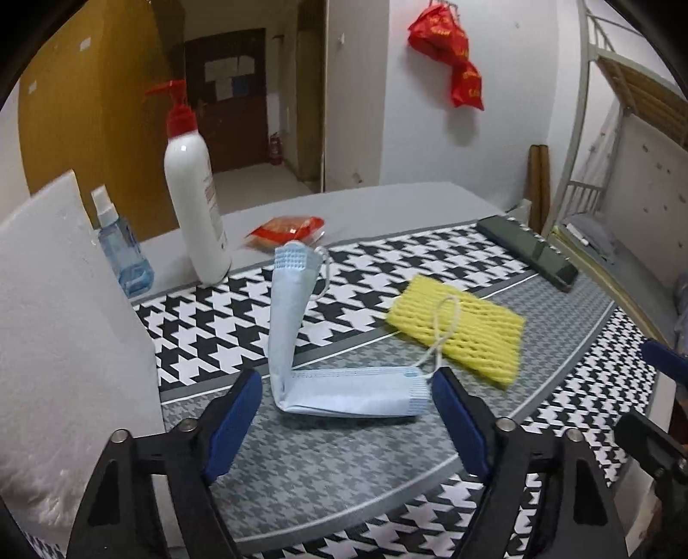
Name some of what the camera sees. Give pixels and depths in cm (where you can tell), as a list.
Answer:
- small blue spray bottle (123, 254): 20.4 cm
- tall white foam block (65, 322)
- red packet (286, 228): 27.6 cm
- white pump bottle (194, 207): 18.6 cm
- yellow foam net sleeve (459, 331)

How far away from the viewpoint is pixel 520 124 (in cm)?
124.4

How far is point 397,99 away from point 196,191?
1.197 metres

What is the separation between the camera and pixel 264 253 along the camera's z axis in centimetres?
28.0

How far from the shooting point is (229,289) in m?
0.238

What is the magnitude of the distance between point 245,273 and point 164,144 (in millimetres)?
2216

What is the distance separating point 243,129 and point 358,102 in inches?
96.55

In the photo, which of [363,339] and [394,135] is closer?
[363,339]

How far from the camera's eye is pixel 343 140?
145.3 centimetres

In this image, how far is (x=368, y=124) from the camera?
1148mm

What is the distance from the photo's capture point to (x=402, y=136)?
110.2 cm

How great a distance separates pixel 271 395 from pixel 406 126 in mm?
1327

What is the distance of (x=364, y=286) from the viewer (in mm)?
244

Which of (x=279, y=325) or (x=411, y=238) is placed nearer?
(x=279, y=325)

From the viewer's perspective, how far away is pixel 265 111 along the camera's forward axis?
272.0 centimetres

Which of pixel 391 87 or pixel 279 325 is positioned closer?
pixel 279 325

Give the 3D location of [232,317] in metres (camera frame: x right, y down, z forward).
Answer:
(-0.097, 0.016, 0.212)

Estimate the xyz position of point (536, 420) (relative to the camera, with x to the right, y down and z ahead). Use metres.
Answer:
(0.140, 0.089, 0.142)
